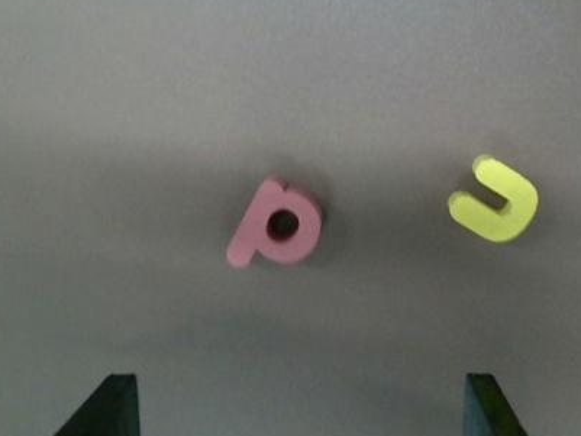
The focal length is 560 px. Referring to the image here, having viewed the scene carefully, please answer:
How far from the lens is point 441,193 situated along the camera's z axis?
181 mm

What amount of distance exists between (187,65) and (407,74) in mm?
71

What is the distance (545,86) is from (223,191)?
0.110 metres

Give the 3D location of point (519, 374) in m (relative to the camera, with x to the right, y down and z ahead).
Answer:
(0.081, 0.055, 0.196)

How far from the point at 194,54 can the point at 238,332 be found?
0.321 ft

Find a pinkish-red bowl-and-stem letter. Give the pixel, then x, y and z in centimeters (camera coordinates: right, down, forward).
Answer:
(277, 225), at (-0.4, 0.2, 19.2)

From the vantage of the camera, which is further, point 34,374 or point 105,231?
point 34,374

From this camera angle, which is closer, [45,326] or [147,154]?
[147,154]

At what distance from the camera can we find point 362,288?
0.195 metres

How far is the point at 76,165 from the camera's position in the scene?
19.7cm

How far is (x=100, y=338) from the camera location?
0.216 meters

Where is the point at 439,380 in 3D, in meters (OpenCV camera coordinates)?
(0.054, 0.058, 0.201)

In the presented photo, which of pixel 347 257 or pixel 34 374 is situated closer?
pixel 347 257

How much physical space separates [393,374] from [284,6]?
132 mm

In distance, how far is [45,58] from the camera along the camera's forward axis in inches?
7.37

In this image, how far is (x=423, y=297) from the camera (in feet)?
0.633

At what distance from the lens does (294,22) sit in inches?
6.76

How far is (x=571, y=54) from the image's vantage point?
162 mm
